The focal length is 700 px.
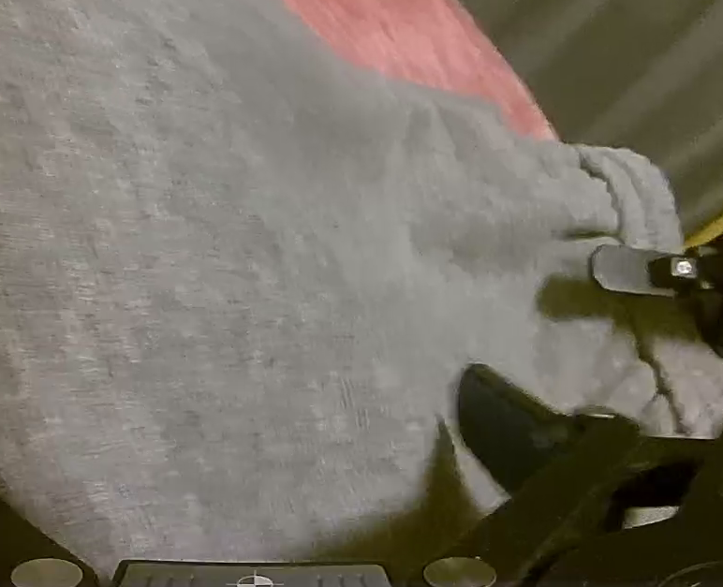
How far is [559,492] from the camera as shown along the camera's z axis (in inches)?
3.14

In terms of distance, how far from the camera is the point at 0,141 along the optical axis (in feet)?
0.32

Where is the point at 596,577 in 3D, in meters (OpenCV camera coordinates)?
(0.024, 0.029, 0.064)

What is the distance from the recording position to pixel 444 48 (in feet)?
1.46

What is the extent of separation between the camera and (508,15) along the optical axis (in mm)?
1304

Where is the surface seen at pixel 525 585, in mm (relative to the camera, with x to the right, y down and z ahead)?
(17, 30, 65)

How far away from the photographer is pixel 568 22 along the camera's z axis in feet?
4.10

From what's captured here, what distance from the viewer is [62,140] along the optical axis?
10.2 centimetres

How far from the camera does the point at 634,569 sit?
0.209ft

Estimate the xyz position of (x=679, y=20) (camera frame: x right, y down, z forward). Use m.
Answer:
(0.618, -0.486, 1.150)

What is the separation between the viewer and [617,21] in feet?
3.95

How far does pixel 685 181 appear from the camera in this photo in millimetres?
1198
